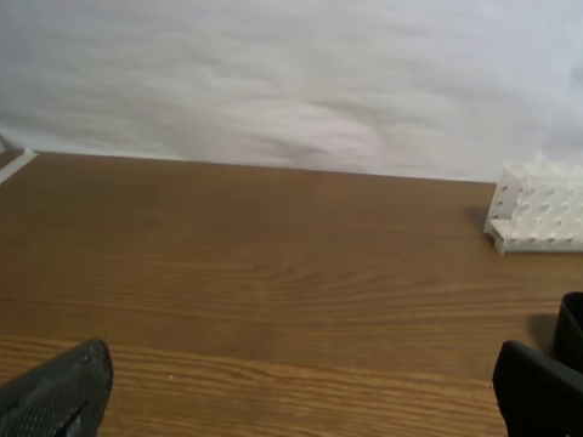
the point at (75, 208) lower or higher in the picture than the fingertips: higher
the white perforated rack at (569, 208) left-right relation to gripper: right
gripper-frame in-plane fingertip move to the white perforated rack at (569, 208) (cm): right: 27 / down: 10
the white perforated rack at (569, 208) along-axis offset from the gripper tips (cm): 33
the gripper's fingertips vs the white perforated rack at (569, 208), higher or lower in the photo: lower
